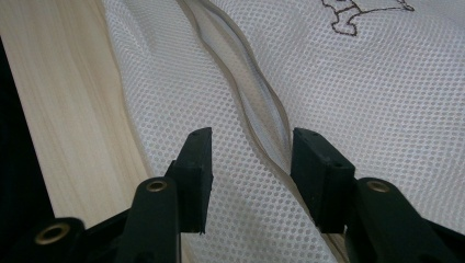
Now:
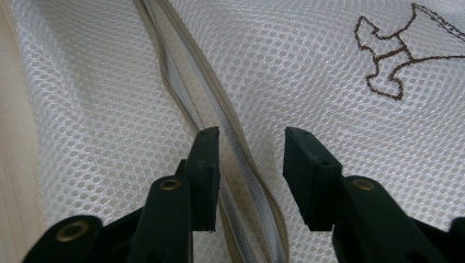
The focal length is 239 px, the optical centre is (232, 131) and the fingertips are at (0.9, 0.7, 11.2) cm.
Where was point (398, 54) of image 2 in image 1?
[351, 9]
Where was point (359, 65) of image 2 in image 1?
[324, 15]
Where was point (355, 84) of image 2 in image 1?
[324, 28]
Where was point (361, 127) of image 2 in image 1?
[332, 56]
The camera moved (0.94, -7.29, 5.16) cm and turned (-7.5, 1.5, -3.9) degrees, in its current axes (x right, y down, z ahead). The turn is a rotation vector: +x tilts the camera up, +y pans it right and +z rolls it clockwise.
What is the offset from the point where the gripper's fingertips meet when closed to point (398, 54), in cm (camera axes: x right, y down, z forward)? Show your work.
In image 1: (351, 9)
Lens distortion: small
With the camera's turn undone = (351, 9) rotated by (7.5, -1.5, 3.9) degrees = (362, -22)
Shift in y = -22 - 54 = -76 px
Pixels from centre = -22 - 131 = -153 px
Depth = (focal length * move down - pixels from centre * move ahead) / shift = (239 * (-7.29) - (-153) * 5.16) / (-76) = (-1742.31 - (-789.48)) / (-76) = -952.83 / (-76) = 12.5 cm
Right of the camera = (x - centre x) * depth / focal length = (398 - 232) * 12.5 / 239 = 8.7 cm
Down from the camera = (y - centre y) * depth / focal length = (54 - 131) * 12.5 / 239 = -4.0 cm
From the fingertips = (right, down, depth) - fingertips = (8.7, -4.0, 12.5) - (0.9, 0.7, 11.2) = (7.8, -4.7, 1.3) cm
Would the fingertips close on that exact spot? no
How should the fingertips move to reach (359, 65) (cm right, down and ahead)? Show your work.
In image 1: (324, 15)
Lens distortion: small
With the camera's turn undone = (324, 15) rotated by (7.5, -1.5, 3.9) degrees = (333, -18)
Shift in y = -18 - 65 = -83 px
Pixels from centre = -18 - 131 = -149 px
Depth = (focal length * move down - pixels from centre * move ahead) / shift = (239 * (-7.29) - (-149) * 5.16) / (-83) = (-1742.31 - (-768.84)) / (-83) = -973.47 / (-83) = 11.7 cm
Right of the camera = (x - centre x) * depth / focal length = (359 - 232) * 11.7 / 239 = 6.2 cm
Down from the camera = (y - centre y) * depth / focal length = (65 - 131) * 11.7 / 239 = -3.2 cm
From the fingertips = (right, down, depth) - fingertips = (6.2, -3.2, 11.7) - (0.9, 0.7, 11.2) = (5.3, -3.9, 0.5) cm
Would the fingertips close on that exact spot? no
